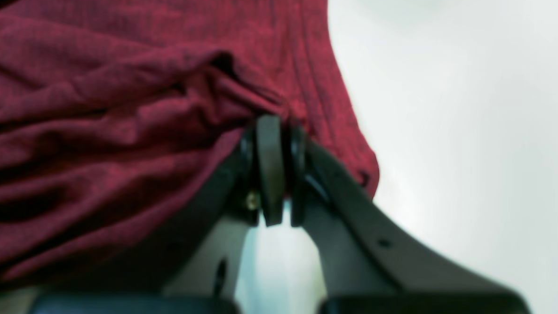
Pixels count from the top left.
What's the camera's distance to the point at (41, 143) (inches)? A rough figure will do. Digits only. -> 5
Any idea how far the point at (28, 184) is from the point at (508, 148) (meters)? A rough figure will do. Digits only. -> 0.26
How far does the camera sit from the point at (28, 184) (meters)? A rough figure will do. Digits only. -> 0.11
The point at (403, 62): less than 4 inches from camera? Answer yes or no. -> no
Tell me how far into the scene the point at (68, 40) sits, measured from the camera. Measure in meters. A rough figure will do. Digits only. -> 0.12
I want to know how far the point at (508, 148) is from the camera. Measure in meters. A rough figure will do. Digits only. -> 0.16
